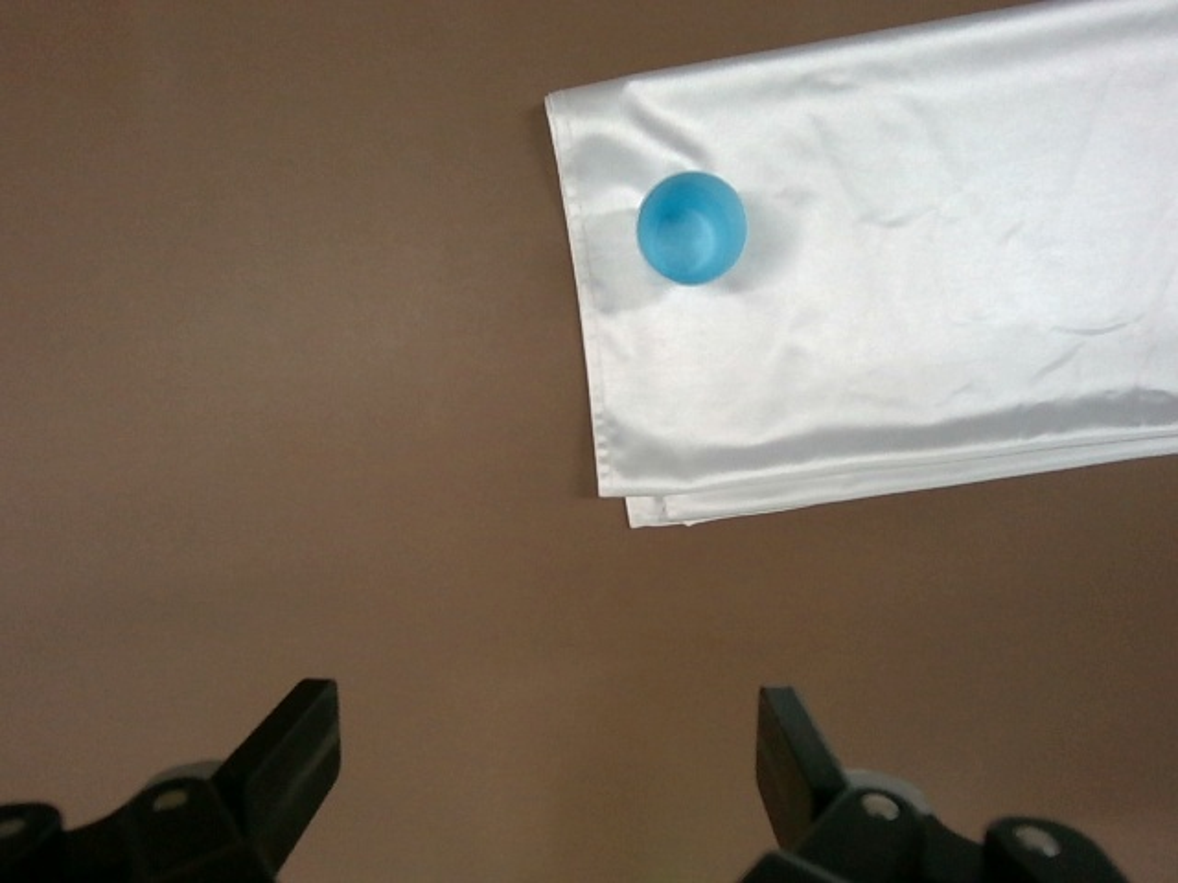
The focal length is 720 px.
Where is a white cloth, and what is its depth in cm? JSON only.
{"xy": [947, 304], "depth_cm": 56.2}
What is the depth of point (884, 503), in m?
0.590
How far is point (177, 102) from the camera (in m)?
0.561
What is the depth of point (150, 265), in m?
0.582
